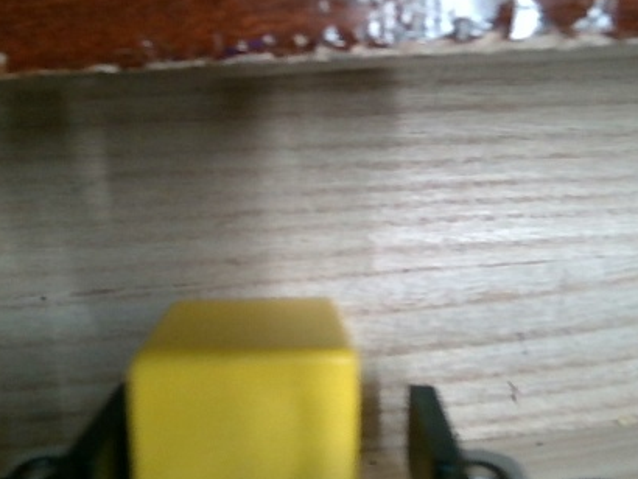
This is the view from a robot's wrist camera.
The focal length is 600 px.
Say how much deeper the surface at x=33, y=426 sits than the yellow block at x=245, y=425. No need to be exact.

5cm

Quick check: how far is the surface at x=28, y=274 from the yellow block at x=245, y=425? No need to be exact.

8cm

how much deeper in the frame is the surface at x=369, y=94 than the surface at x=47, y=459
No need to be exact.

5cm

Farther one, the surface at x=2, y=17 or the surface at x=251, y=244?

the surface at x=251, y=244

